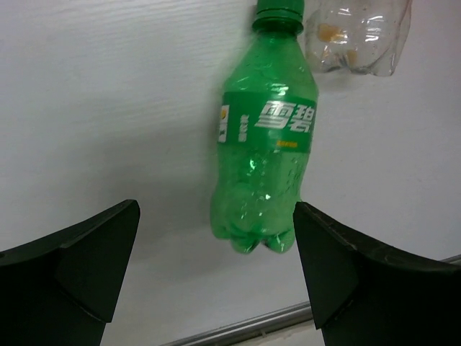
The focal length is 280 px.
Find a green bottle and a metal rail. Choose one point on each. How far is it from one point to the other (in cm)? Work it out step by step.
Green bottle: pixel (271, 93), depth ~ 15.4 cm
Metal rail: pixel (256, 327), depth ~ 29.7 cm
Gap in the image plane ~ 20.6 cm
Depth gap = 29.7 - 15.4 = 14.3 cm
Total distance = sqrt(gap in the image plane**2 + depth gap**2) = sqrt(20.6**2 + 14.3**2) = 25.1 cm
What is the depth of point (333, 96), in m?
0.220
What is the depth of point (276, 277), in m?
0.276
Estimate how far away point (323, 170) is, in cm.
24.2
